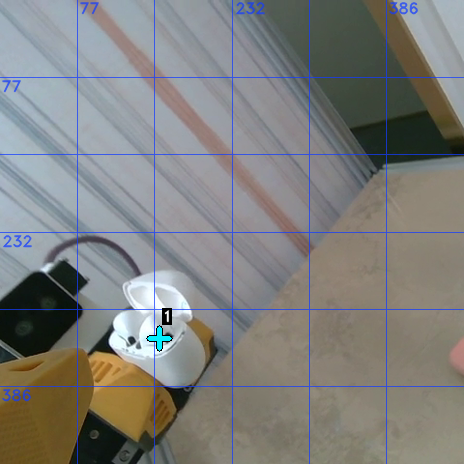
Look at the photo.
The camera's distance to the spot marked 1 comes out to 0.160 m.
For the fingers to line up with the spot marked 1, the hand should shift 0.051 m to the left.
